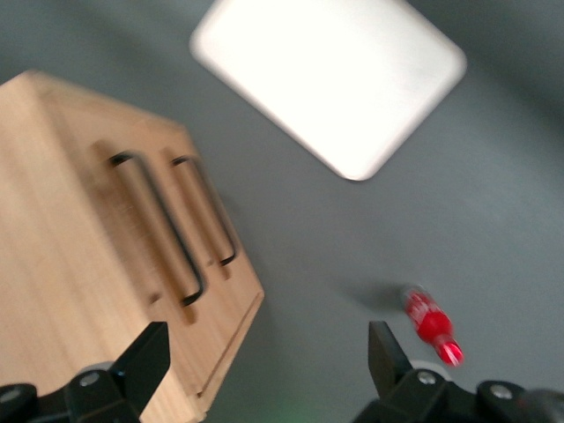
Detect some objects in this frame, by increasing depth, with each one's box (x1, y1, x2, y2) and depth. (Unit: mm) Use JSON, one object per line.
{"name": "wooden cabinet", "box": [0, 72, 263, 422], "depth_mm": 315}
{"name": "red bottle", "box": [402, 286, 464, 367], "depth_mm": 500}
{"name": "white rectangular tray", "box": [190, 0, 465, 180], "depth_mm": 572}

